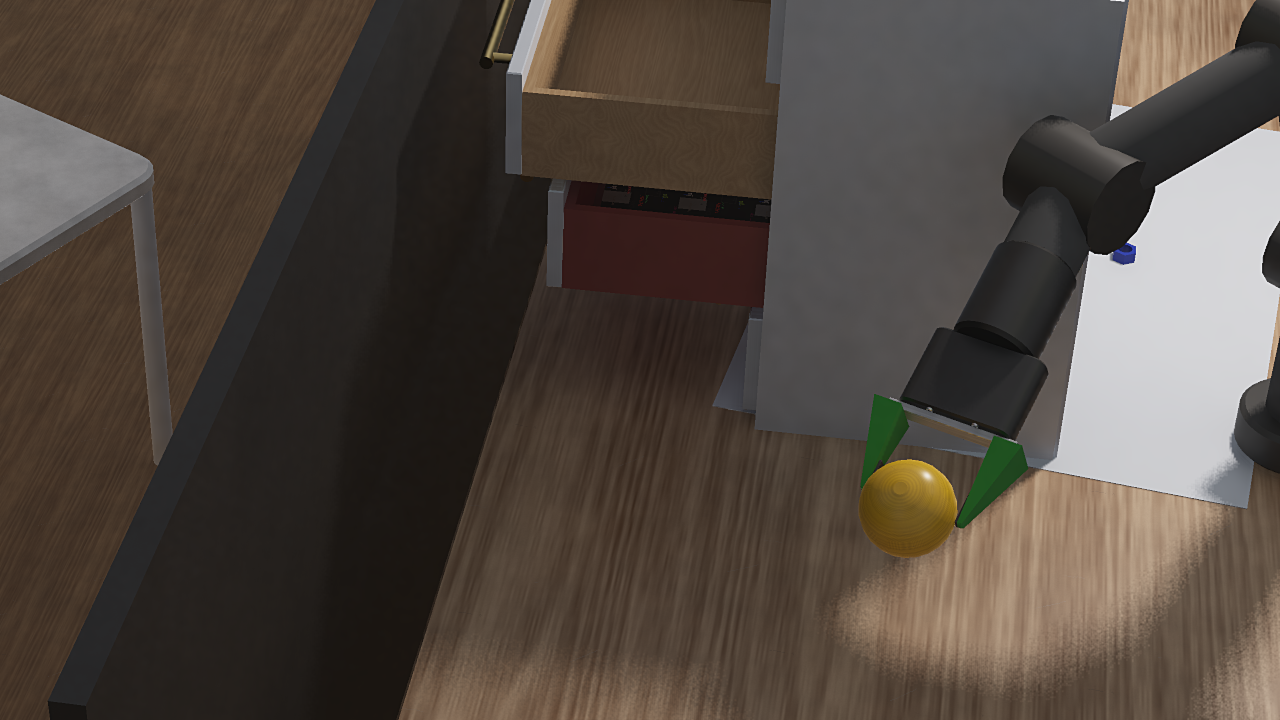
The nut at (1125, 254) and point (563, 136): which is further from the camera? nut at (1125, 254)
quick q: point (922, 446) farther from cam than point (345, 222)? yep
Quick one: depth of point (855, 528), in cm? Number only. 208
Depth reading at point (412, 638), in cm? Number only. 234
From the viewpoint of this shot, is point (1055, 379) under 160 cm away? nope
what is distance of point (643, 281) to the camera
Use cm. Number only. 212
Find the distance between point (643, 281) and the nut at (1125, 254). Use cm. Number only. 50
